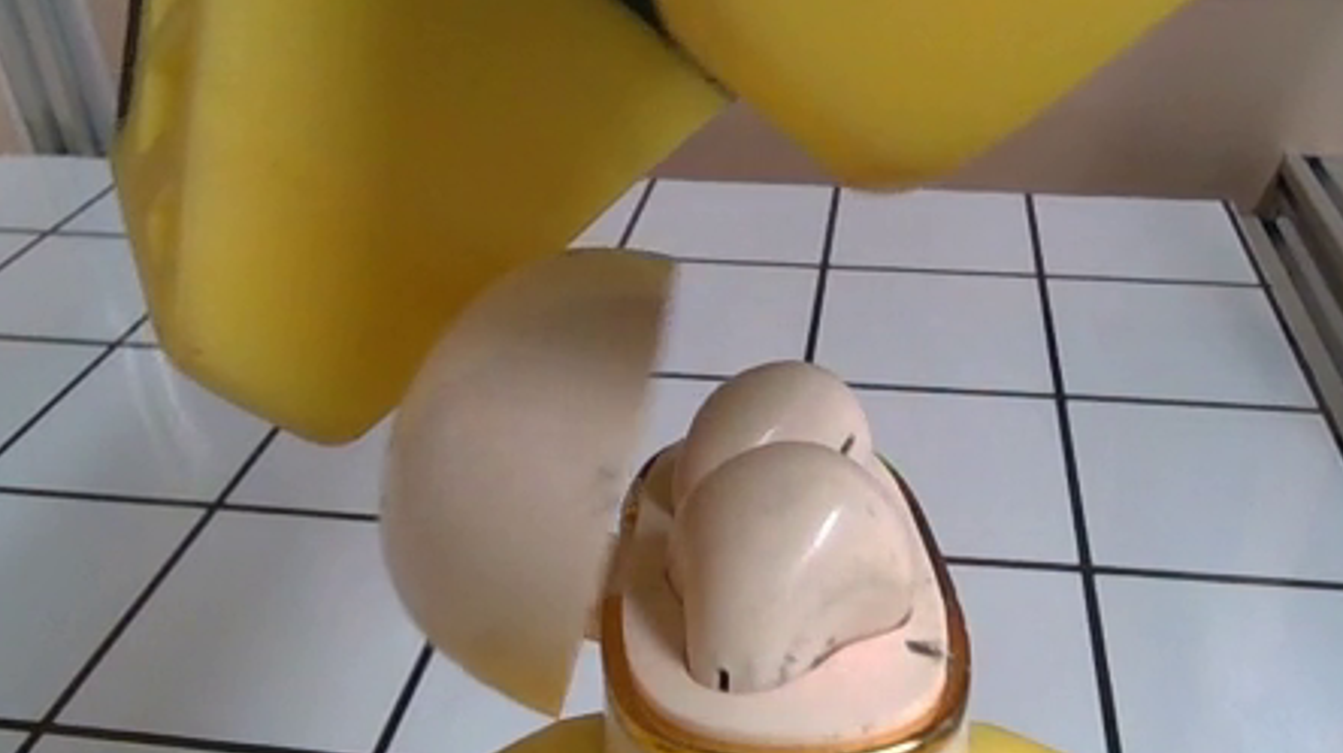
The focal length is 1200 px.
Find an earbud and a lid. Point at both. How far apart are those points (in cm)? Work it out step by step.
Earbud: at (790, 554), depth ≈ 6.4 cm
Lid: at (515, 554), depth ≈ 6.4 cm
Offset across the image ≈ 1.5 cm
Depth offset = 6.4 - 6.4 = 0.0 cm
Straight-line distance = √(offset across the image² + depth offset²) = √(1.5² + 0.0²) = 1.5 cm
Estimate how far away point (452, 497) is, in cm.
6.3
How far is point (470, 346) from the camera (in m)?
0.073
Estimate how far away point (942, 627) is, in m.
0.068
